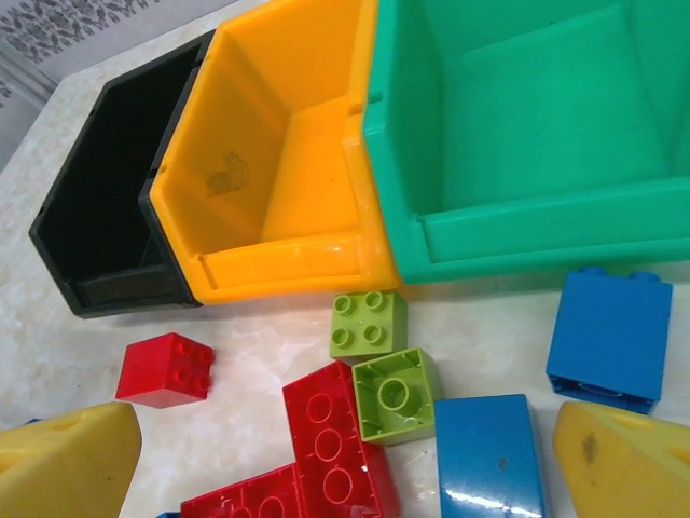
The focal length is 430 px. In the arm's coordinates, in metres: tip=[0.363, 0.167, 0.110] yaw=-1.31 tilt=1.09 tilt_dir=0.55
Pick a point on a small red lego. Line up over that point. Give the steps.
Small red lego: at (166, 367)
Going straight down, the gripper lands at: (440, 460)
Error right in the picture ≈ -0.145 m
Error up in the picture ≈ 0.054 m
Picture right, in the arm's axes = (cos(yaw), sin(yaw)) = (cos(-1.31), sin(-1.31)) = (0.258, -0.966)
Picture up, in the arm's axes = (-sin(yaw), cos(yaw)) = (0.966, 0.258)
Move = error right · picture right + error up · picture up = -0.145 · (0.258, -0.966) + 0.054 · (0.966, 0.258) = (0.015, 0.154) m
Goal = tip + move = (0.363, 0.167) + (0.015, 0.154) = (0.378, 0.321) m
Distance to move = √(0.015² + 0.154²) = 0.155 m
Lined up already (within 0.02 m)? 0.155 ≥ 0.02, so no
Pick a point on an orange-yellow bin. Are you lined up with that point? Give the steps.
Orange-yellow bin: at (264, 200)
Going straight down, the gripper lands at: (440, 460)
Error right in the picture ≈ -0.107 m
Error up in the picture ≈ 0.170 m
Picture right, in the arm's axes = (cos(yaw), sin(yaw)) = (cos(-1.31), sin(-1.31)) = (0.258, -0.966)
Picture up, in the arm's axes = (-sin(yaw), cos(yaw)) = (0.966, 0.258)
Move = error right · picture right + error up · picture up = -0.107 · (0.258, -0.966) + 0.170 · (0.966, 0.258) = (0.137, 0.147) m
Goal = tip + move = (0.363, 0.167) + (0.137, 0.147) = (0.500, 0.314) m
Distance to move = √(0.137² + 0.147²) = 0.201 m
Lined up (within 0.02 m)? 0.201 ≥ 0.02, so no
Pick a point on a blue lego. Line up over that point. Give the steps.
Blue lego: at (607, 356)
Going straight down, the gripper lands at: (440, 460)
Error right in the picture ≈ 0.058 m
Error up in the picture ≈ 0.026 m
Picture right, in the arm's axes = (cos(yaw), sin(yaw)) = (cos(-1.31), sin(-1.31)) = (0.258, -0.966)
Picture up, in the arm's axes = (-sin(yaw), cos(yaw)) = (0.966, 0.258)
Move = error right · picture right + error up · picture up = 0.058 · (0.258, -0.966) + 0.026 · (0.966, 0.258) = (0.040, -0.049) m
Goal = tip + move = (0.363, 0.167) + (0.040, -0.049) = (0.403, 0.118) m
Distance to move = √(0.040² + (-0.049)²) = 0.063 m
Lined up already (within 0.02 m)? 0.063 ≥ 0.02, so no
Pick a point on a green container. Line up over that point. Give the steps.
Green container: at (528, 121)
Going straight down, the gripper lands at: (440, 460)
Error right in the picture ≈ 0.061 m
Error up in the picture ≈ 0.163 m
Picture right, in the arm's axes = (cos(yaw), sin(yaw)) = (cos(-1.31), sin(-1.31)) = (0.258, -0.966)
Picture up, in the arm's axes = (-sin(yaw), cos(yaw)) = (0.966, 0.258)
Move = error right · picture right + error up · picture up = 0.061 · (0.258, -0.966) + 0.163 · (0.966, 0.258) = (0.173, -0.017) m
Goal = tip + move = (0.363, 0.167) + (0.173, -0.017) = (0.536, 0.150) m
Distance to move = √(0.173² + (-0.017)²) = 0.174 m
Lined up already (within 0.02 m)? 0.174 ≥ 0.02, so no
